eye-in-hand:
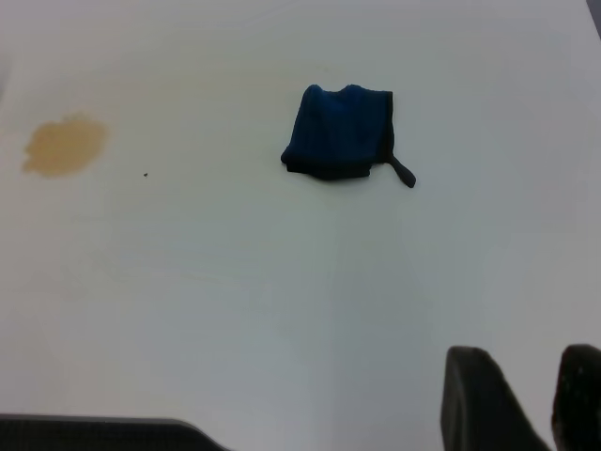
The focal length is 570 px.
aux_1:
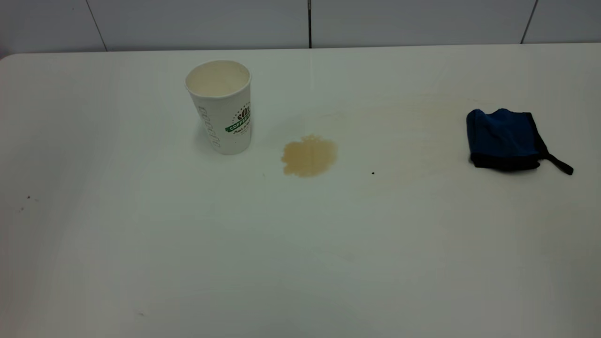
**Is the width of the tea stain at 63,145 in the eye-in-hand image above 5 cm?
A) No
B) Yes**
B

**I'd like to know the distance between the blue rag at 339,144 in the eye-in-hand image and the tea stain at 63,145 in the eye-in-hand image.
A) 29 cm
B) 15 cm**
A

